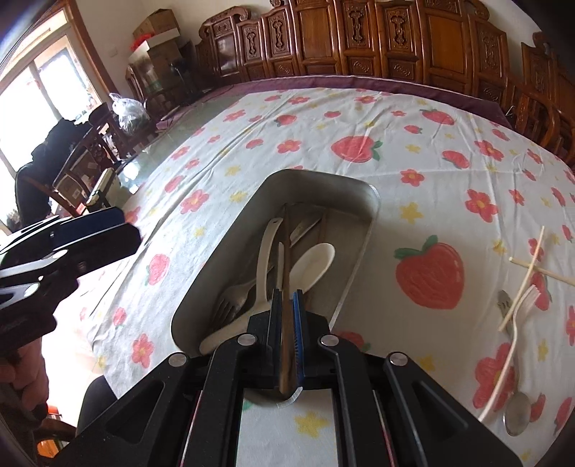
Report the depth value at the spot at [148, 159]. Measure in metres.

0.550m

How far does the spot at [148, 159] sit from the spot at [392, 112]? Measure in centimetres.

66.9cm

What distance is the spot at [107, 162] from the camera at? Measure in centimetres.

83.5cm

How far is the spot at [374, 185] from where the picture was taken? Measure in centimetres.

26.4cm

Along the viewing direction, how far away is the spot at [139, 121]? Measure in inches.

49.3in

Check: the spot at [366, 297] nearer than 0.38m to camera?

Yes

